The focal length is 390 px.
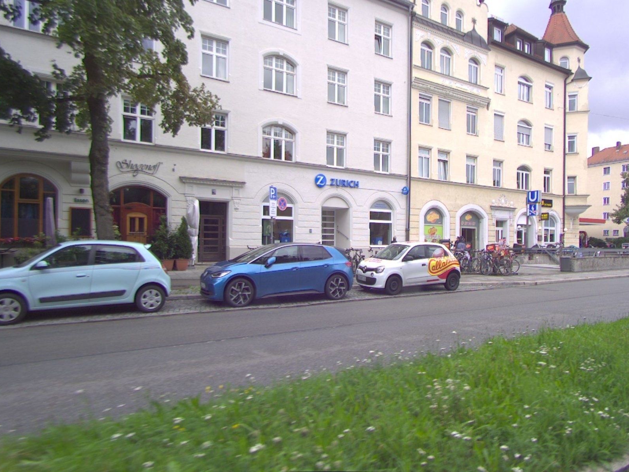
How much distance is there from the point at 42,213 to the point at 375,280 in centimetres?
1377

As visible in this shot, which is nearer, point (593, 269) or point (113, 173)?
point (113, 173)

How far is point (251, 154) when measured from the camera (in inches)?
787

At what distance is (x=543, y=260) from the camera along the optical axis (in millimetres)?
24705

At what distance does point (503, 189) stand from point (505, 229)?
2970 millimetres

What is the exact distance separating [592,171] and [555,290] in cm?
7996

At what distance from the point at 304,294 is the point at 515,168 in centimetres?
2609

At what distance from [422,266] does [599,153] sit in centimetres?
8407

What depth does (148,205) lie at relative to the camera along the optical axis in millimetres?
17943

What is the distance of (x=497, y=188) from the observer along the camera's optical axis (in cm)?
2917

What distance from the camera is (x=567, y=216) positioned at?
33.6 m

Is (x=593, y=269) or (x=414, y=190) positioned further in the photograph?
(x=414, y=190)

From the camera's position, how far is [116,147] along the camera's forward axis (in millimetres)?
17162

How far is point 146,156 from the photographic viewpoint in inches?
699

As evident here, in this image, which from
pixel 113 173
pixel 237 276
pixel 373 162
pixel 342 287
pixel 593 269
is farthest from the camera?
pixel 373 162

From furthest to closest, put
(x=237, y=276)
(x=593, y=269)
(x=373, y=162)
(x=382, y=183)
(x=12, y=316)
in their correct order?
(x=373, y=162), (x=382, y=183), (x=593, y=269), (x=237, y=276), (x=12, y=316)

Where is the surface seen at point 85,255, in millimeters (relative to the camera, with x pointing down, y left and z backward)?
(387, 4732, -8219)

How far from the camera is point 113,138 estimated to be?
16971mm

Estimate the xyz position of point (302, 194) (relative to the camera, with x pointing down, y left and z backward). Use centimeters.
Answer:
(-221, 62, -2136)

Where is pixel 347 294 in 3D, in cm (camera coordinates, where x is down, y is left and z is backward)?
(164, -97, -1132)

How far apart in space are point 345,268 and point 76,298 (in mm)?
6431

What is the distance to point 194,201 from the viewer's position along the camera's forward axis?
1707 cm
